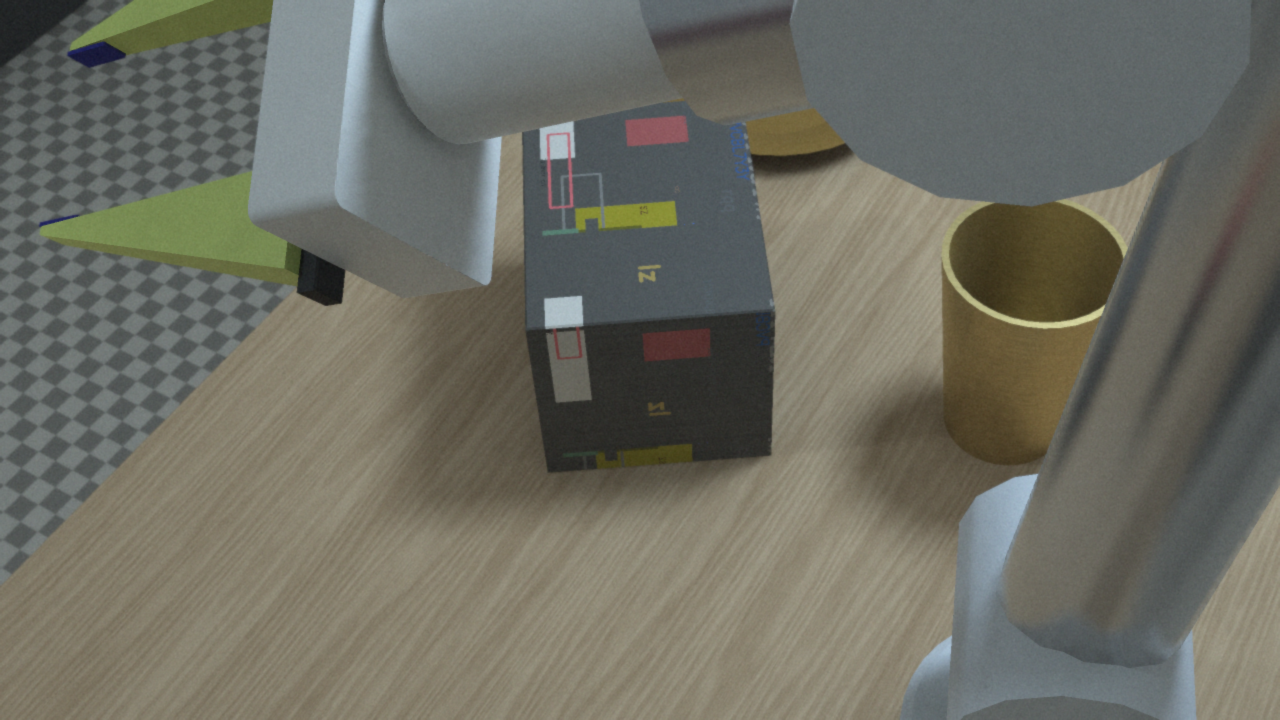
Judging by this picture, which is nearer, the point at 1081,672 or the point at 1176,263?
the point at 1176,263

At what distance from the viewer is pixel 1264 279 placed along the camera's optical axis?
0.346m

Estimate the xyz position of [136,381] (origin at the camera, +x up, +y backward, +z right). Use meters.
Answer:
(-0.024, -1.722, -0.558)

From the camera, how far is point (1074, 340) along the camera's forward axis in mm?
621

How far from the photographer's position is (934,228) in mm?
797

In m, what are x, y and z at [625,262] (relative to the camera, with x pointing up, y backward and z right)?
(0.041, -0.654, -0.006)

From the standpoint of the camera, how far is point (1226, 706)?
61.9cm

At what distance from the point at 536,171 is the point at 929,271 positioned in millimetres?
213

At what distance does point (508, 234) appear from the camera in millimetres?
809

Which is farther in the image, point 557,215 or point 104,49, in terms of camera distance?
point 557,215

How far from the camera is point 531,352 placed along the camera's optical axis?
25.33 inches

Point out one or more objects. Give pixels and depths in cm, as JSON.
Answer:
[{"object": "box", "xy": [646, 290], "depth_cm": 64.3}]

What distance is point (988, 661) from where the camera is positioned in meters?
0.496

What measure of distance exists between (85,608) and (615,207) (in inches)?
11.35

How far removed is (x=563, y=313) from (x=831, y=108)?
35.2 cm

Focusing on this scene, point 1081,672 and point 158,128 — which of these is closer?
point 1081,672

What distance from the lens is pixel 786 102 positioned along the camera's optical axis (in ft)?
1.051

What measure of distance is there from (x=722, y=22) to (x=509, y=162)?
0.550 m
